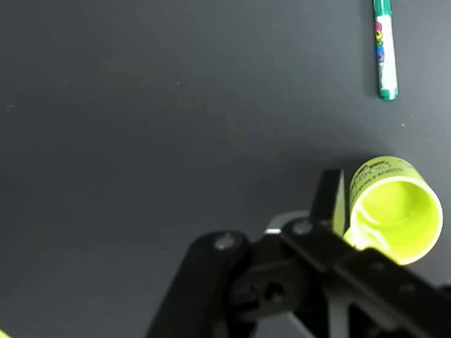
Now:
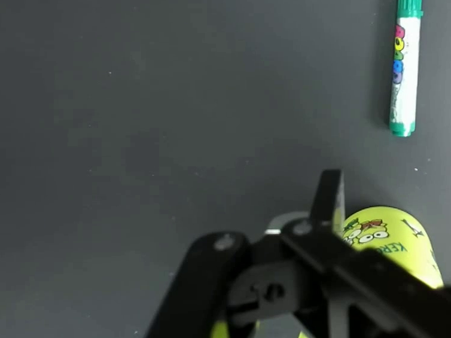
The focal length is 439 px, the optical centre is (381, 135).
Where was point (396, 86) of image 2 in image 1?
[380, 64]
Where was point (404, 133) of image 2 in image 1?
[390, 96]
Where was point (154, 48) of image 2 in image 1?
[207, 60]
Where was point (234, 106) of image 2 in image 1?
[267, 94]
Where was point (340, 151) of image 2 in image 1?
[347, 117]
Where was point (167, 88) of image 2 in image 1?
[218, 88]
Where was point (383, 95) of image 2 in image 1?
[372, 73]
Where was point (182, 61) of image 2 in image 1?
[228, 67]
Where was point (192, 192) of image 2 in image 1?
[242, 164]
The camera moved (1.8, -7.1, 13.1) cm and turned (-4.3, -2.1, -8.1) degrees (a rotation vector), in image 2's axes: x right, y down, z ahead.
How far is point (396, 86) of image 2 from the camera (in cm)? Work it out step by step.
Match in image 1: (380, 64)
Lens distortion: small
With the camera's turn undone = (380, 64) rotated by (4.3, 2.1, 8.1) degrees = (409, 31)
Disparity in y = 31 − 86 = -55 px
Pixels from centre = 31 − 135 = -104 px
Depth = (focal length × move down − pixels from centre × move ahead) / disparity = (439 × (-7.1) − (-104) × 13.1) / (-55) = (-3116.9 − (-1362.4)) / (-55) = -1754.5 / (-55) = 31.9 cm
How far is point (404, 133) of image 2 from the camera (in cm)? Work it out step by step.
Match in image 1: (390, 96)
Lens distortion: small
With the camera's turn undone = (390, 96) rotated by (4.3, 2.1, 8.1) degrees = (414, 65)
Disparity in y = 65 − 133 = -68 px
Pixels from centre = 65 − 135 = -70 px
Depth = (focal length × move down − pixels from centre × move ahead) / disparity = (439 × (-7.1) − (-70) × 13.1) / (-68) = (-3116.9 − (-917)) / (-68) = -2199.9 / (-68) = 32.4 cm
